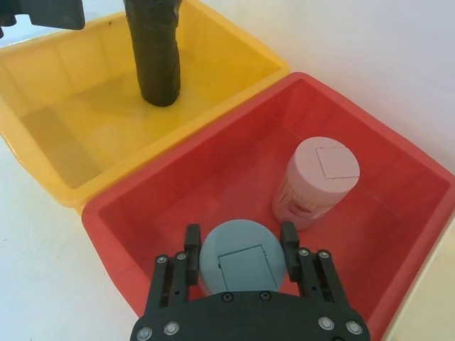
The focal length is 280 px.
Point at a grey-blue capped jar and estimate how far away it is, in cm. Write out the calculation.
Position in the image: (238, 259)
Edge pixels: (200, 258), (283, 253)
Size in the image = sqrt((283 - 200)^2 + (258 - 253)^2) = 83 px
Actual size: about 4.6 cm
Distance = focal length * actual size / size in the image = 280 * 4.6 / 83 = 15.5 cm
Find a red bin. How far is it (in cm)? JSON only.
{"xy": [129, 214], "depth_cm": 20.8}
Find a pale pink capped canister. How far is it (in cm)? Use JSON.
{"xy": [320, 181], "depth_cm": 19.7}
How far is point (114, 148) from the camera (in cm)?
28.4
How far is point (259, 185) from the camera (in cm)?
28.3
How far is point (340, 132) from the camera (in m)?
0.28
